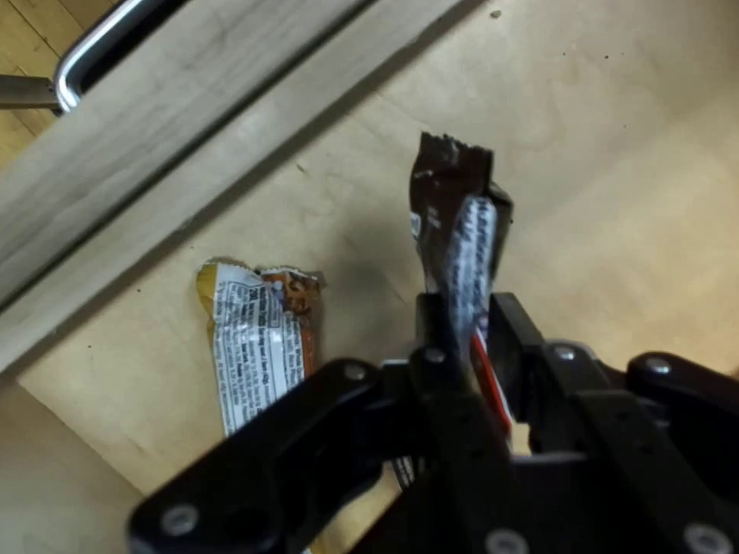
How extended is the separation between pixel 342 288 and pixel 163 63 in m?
0.145

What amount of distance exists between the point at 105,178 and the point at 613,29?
7.62 inches

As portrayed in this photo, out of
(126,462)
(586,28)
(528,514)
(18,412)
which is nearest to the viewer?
(528,514)

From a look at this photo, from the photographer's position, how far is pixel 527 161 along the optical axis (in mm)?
231

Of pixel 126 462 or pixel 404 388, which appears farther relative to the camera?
pixel 126 462

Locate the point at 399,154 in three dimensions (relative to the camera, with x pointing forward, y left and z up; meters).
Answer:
(0.227, -0.012, 0.050)

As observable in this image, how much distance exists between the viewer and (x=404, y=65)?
216mm

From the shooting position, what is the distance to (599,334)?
0.849 ft

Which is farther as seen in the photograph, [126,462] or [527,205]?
[126,462]

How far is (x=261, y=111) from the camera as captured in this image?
0.413ft

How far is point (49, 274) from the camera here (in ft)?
0.451

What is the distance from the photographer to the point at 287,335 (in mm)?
226

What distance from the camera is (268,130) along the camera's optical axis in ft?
0.423

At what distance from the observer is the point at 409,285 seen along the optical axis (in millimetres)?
246

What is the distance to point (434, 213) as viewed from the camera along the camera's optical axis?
0.493 ft

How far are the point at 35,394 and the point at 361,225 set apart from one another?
168 mm

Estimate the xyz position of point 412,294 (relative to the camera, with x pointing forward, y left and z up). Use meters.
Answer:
(0.248, -0.019, -0.008)

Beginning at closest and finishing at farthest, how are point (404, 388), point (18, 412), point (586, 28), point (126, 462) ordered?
point (404, 388) → point (586, 28) → point (18, 412) → point (126, 462)

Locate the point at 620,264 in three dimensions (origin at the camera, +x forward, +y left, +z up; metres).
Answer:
(0.248, -0.110, 0.006)

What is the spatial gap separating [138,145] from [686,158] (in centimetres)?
21.6

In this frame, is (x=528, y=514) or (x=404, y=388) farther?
(x=404, y=388)

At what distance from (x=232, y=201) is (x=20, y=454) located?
0.137 meters

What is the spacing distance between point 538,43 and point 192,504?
20.3cm
